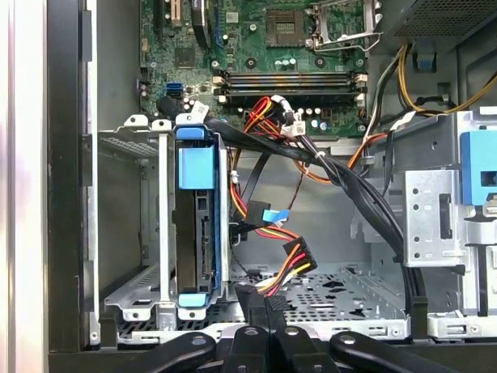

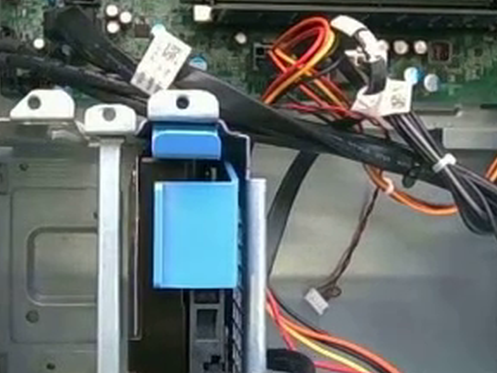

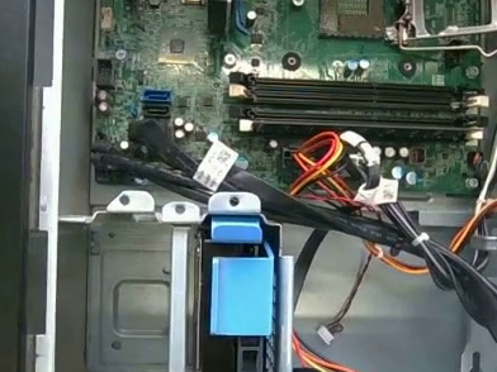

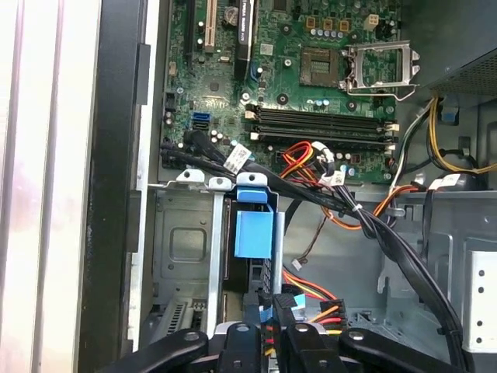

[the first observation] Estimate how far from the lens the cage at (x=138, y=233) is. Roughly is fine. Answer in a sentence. It's 0.34 meters away.
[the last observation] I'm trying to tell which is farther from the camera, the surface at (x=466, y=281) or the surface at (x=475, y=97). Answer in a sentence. The surface at (x=475, y=97) lies farther out.
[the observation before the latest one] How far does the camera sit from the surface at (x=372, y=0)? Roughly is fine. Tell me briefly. Depth: 0.33 meters.
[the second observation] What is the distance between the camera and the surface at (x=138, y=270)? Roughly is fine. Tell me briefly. Estimated at 0.17 meters.
